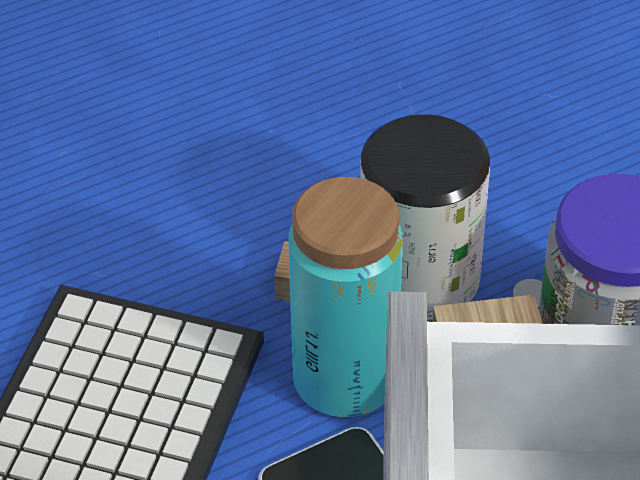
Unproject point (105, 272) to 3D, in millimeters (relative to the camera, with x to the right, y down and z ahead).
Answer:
(-133, 20, 1095)

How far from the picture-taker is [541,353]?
55.0 cm

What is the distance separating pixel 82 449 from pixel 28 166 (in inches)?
9.67

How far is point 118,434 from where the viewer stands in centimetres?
99.2

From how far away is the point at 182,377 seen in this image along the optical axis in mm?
1019

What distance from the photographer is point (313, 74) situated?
1214 millimetres

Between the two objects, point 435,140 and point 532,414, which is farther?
point 435,140

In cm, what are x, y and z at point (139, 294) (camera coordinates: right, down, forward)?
(-11.1, 3.3, 108.3)

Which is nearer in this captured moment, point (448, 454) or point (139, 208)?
point (448, 454)

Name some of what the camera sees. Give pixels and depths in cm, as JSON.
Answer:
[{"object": "can", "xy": [434, 201], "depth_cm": 98.5}]

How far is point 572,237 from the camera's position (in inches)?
37.67

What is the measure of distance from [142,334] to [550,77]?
35.4 centimetres

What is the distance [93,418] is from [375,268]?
0.636 feet

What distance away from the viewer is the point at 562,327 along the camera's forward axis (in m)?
0.551

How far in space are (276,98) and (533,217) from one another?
19.9 centimetres

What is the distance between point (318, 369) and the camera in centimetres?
98.6

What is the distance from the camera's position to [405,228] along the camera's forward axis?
1.001 meters

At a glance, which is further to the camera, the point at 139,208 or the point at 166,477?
the point at 139,208
